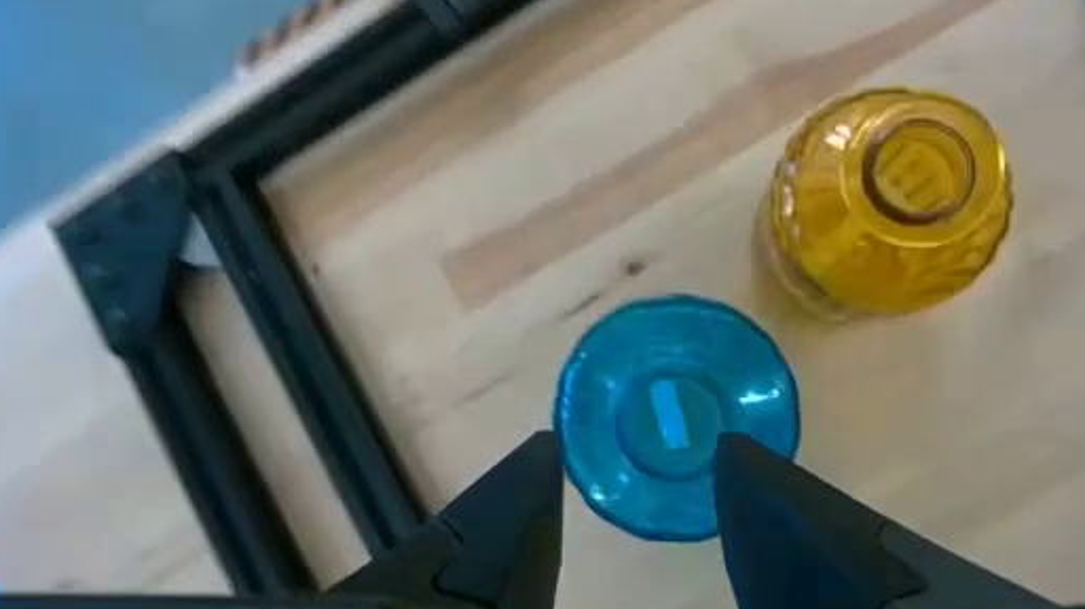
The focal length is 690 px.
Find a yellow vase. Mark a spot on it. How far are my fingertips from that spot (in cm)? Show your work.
Where the fingertips would meet: at (649, 464), depth ≈ 11.0 cm
Yellow vase: at (889, 199), depth ≈ 16.0 cm
Forward = object depth - fingertip depth = 16.0 - 11.0 = 5.0 cm
Right of the fingertips ≈ 6.1 cm
Down from the fingertips ≈ -5.3 cm
Total distance = √(forward² + right² + down²) = √(5.0² + 6.1² + (-5.3)²) = 9.5 cm
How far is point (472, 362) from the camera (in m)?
0.27
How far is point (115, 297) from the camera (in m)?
0.26
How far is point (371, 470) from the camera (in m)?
0.25
